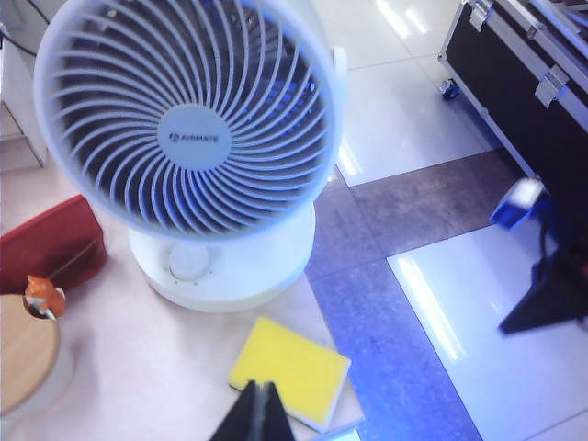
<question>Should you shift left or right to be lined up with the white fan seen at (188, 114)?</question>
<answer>Left.</answer>
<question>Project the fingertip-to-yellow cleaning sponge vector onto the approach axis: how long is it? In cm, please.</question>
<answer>Approx. 21.3 cm.</answer>
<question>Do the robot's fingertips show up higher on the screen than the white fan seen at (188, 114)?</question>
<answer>No.</answer>
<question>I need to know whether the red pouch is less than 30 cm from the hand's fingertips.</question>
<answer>No.</answer>
